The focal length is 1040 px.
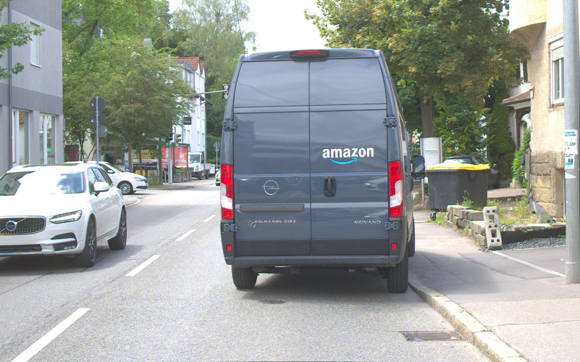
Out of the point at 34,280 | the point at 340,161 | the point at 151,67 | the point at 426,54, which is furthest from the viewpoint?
the point at 151,67

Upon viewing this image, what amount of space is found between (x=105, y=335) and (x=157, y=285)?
12.0 ft

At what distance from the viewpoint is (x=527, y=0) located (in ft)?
79.9

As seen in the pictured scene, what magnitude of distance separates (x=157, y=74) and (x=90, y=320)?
46.1 meters

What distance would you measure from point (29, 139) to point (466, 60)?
14.4 m

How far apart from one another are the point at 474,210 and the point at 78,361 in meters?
12.8

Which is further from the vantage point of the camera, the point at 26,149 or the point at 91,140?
the point at 91,140

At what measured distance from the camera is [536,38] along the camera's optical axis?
24719mm

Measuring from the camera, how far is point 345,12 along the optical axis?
29907mm

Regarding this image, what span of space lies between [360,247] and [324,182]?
778 mm

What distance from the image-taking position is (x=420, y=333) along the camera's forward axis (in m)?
9.33

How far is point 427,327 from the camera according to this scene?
377 inches

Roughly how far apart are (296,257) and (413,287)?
140 centimetres

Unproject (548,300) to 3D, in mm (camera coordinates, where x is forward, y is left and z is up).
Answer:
(10227, -2575, -1206)

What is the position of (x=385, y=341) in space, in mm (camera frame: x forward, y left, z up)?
(8944, -846, -1409)

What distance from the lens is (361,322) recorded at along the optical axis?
32.3 feet

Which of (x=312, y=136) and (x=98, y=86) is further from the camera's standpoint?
(x=98, y=86)

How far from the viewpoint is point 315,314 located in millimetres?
10403

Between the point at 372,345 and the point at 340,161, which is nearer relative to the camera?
the point at 372,345

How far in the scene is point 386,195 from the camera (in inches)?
426

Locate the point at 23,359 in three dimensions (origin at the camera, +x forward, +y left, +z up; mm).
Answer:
(7868, 2011, -1376)

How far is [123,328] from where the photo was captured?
30.8ft

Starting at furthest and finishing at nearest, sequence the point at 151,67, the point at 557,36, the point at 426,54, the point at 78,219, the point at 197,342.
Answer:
1. the point at 151,67
2. the point at 426,54
3. the point at 557,36
4. the point at 78,219
5. the point at 197,342
